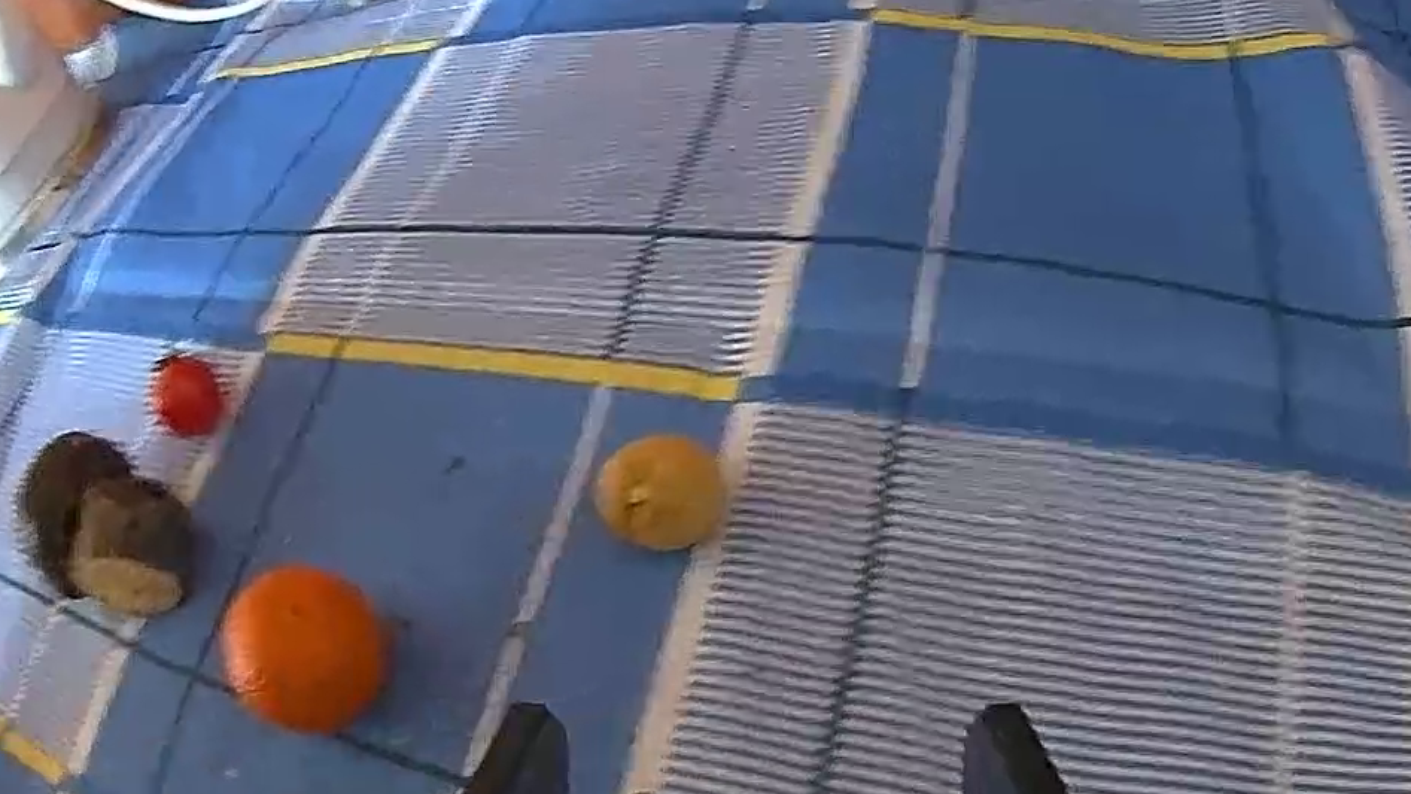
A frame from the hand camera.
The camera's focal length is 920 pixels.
Q1. If the gripper were directly over the tomato at 185,391 but should be over the yellow fruit at 660,492, which way should it shift to correct the error, left or right?
A1. right

Q2. If I'm looking into the lens and want the yellow fruit at 660,492 moved next to the tomato at 185,391, do I move it to my left or right?
A2. right

